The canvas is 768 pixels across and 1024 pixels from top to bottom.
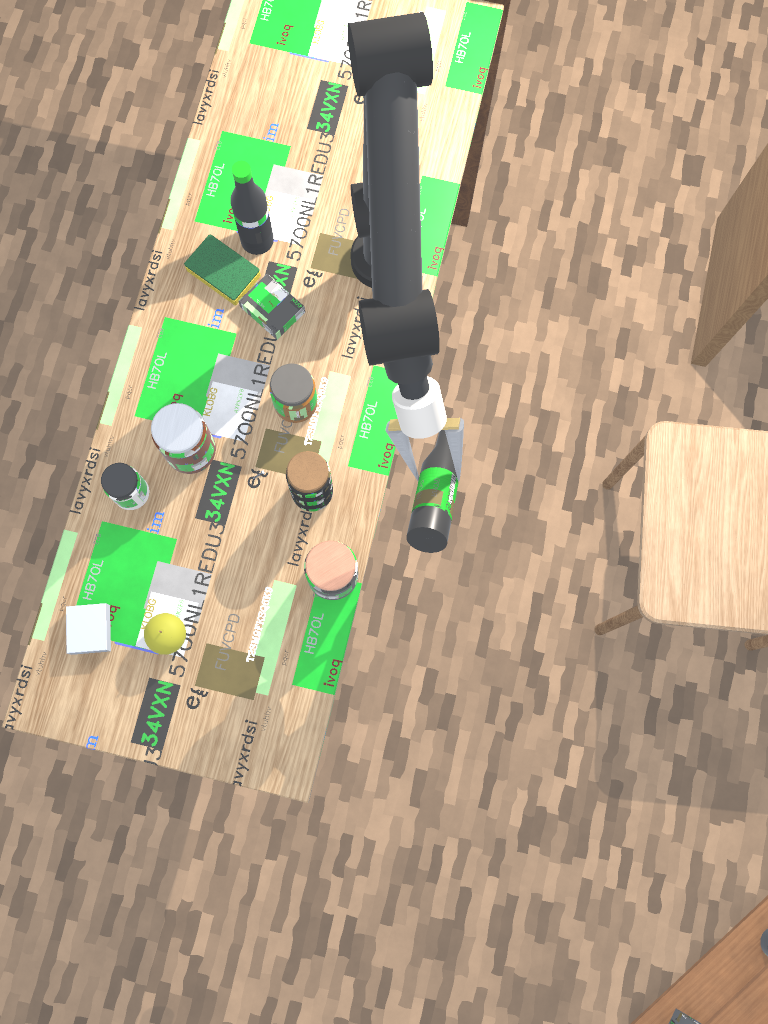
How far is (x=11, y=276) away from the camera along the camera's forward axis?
2714 millimetres

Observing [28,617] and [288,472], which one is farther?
[28,617]

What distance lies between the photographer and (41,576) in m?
2.537

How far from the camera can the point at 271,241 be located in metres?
1.795

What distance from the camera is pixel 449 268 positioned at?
2737 mm

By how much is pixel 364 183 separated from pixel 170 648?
78.6cm

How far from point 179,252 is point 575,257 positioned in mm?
1321

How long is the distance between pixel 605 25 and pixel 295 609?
215.7 cm

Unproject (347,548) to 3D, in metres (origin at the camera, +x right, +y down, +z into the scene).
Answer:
(-0.058, 0.058, 1.586)

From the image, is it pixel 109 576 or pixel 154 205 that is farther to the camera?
pixel 154 205

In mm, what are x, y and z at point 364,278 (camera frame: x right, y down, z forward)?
(-34, -412, 1768)

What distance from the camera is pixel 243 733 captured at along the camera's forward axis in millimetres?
1623

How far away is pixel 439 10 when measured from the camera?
6.306 feet

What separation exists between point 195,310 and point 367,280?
1.019 feet

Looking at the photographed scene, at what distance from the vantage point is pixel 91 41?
9.432 feet

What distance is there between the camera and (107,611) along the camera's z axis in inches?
64.78

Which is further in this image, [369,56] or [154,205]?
[154,205]
